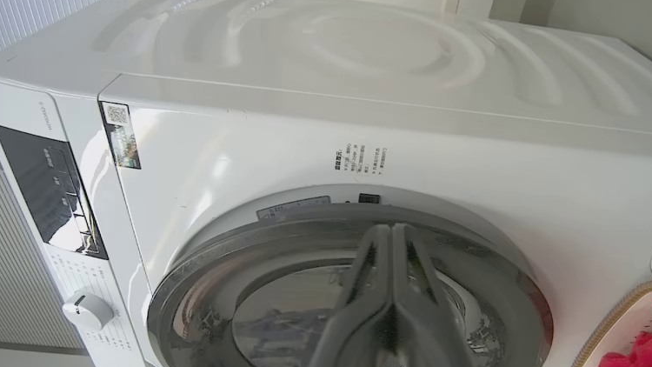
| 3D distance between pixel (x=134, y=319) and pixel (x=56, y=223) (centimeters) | 15 |
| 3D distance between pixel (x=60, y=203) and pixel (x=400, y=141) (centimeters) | 35 |
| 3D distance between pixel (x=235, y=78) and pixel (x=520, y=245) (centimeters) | 34 |
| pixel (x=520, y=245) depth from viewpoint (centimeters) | 44 |
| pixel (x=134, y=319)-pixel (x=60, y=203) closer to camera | pixel (x=60, y=203) |
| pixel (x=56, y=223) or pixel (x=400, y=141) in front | pixel (x=400, y=141) |
